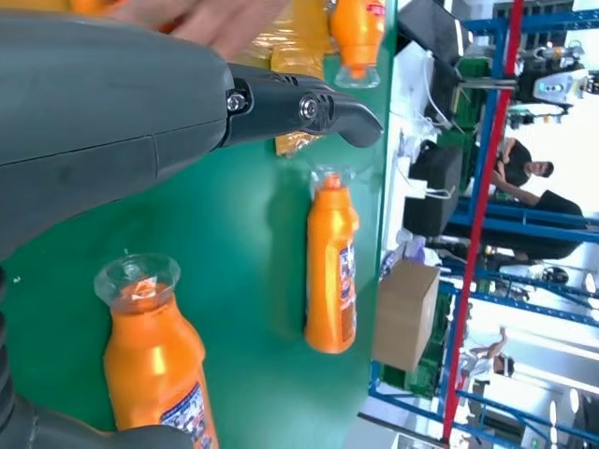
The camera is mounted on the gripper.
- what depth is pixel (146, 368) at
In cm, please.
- 30.2 centimetres from the camera.
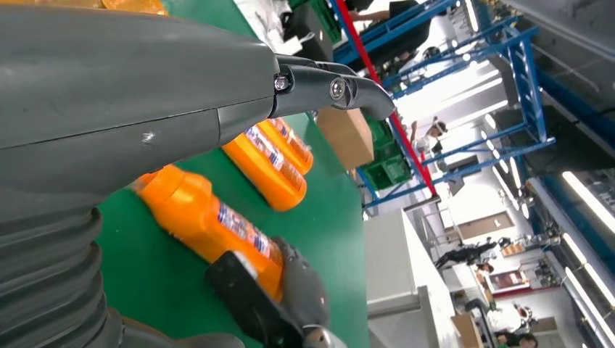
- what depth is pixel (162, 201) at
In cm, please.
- 35.2 centimetres from the camera.
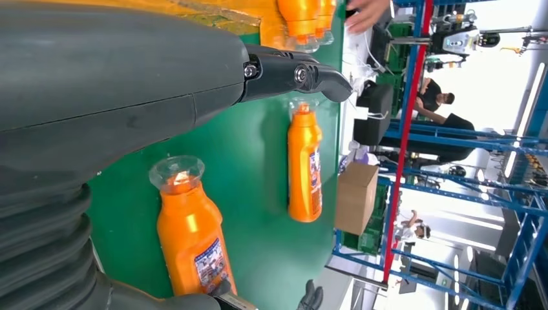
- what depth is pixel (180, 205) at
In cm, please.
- 32.6 centimetres from the camera.
